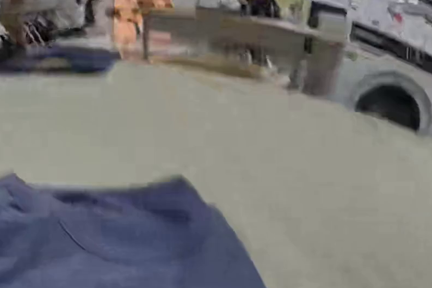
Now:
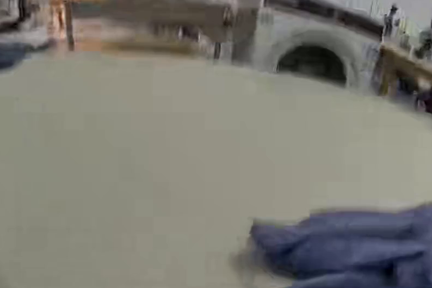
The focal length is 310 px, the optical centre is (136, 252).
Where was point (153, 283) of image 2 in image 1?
out of view
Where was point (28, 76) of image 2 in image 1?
[127, 86]
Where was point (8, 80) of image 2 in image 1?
[106, 87]
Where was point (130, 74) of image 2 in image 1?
[238, 102]
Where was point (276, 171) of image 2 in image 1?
[406, 238]
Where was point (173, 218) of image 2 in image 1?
out of view
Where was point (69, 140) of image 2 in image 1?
[205, 174]
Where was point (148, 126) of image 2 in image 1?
[282, 168]
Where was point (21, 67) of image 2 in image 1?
[115, 75]
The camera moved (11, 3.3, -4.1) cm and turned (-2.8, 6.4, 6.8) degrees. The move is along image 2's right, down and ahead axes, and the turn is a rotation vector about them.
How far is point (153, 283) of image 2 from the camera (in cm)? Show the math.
Match in image 1: out of view, so can't triangulate
Estimated depth ~ 23.3 cm
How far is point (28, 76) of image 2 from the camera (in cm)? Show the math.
Match in image 1: (127, 86)
Lens distortion: too large to triangulate
Estimated depth ~ 54.7 cm
